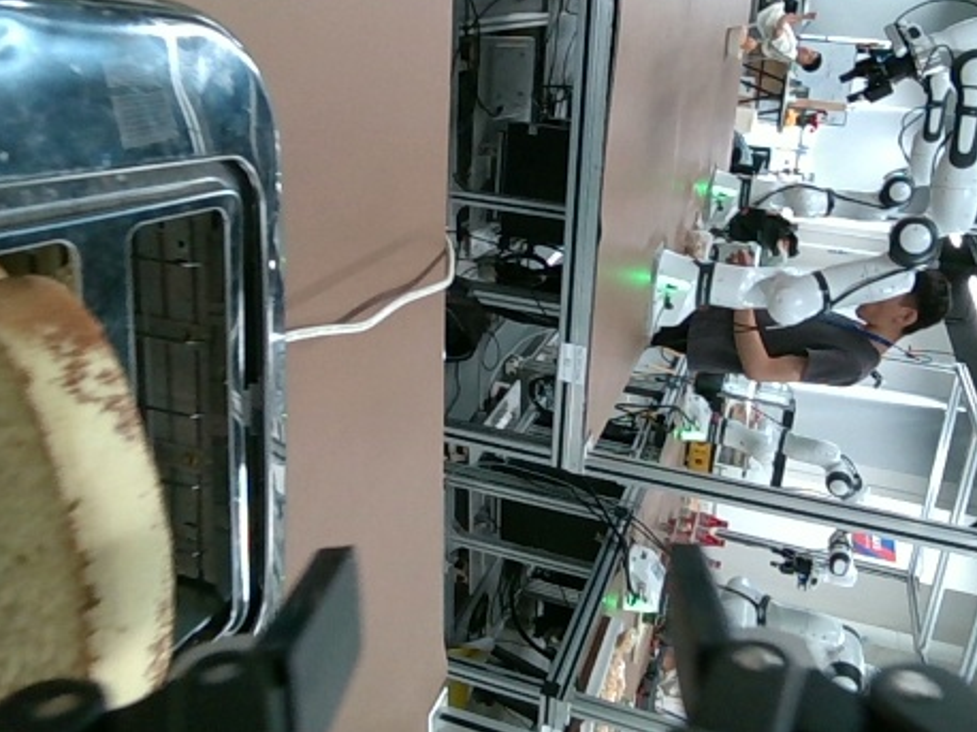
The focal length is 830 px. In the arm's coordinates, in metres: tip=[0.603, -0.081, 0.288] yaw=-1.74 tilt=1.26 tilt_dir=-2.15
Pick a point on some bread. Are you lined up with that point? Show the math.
Bread: at (20, 498)
Going straight down, the gripper lands: left of the image
Error right in the image ≈ -0.028 m, ignoring height (the point only appears right of the landing spot because of the viewpoint)
Error up in the image ≈ 0.020 m
Image right, in the arm's axes = (cos(yaw), sin(yaw)) = (cos(-1.74), sin(-1.74)) = (-0.168, -0.986)
Image up, in the arm's axes = (-sin(yaw), cos(yaw)) = (0.986, -0.168)
Move = error right × image right + error up × image up = -0.028 × (-0.168, -0.986) + 0.020 × (0.986, -0.168) = (0.024, 0.024) m
New position = tip + move = (0.603, -0.081) + (0.024, 0.024) = (0.627, -0.057) m
Length of the move = √(0.024² + 0.024²) = 0.034 m
Lined up (within 0.02 m)? 0.034 ≥ 0.02, so no
